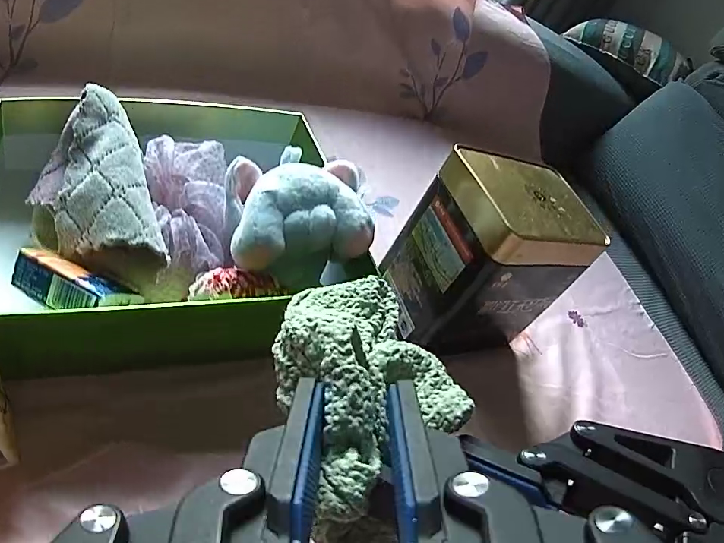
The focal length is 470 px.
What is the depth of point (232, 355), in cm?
29.4
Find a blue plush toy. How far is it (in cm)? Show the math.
Location: (293, 217)
Endpoints: (227, 233), (363, 204)
Span in pixels = sqrt((363 - 227)^2 + (233 - 204)^2) = 139 px
Physical span ≈ 9.0 cm
Depth = focal length * physical span / span in pixels = 470 * 9.0 / 139 = 30.4 cm
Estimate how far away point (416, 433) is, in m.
0.095
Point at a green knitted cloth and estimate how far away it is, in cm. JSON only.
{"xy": [339, 330], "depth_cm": 12.9}
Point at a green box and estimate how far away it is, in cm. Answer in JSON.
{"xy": [31, 341], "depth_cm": 20.3}
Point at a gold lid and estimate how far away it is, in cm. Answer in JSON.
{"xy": [525, 217], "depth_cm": 29.6}
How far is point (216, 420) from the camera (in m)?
0.269
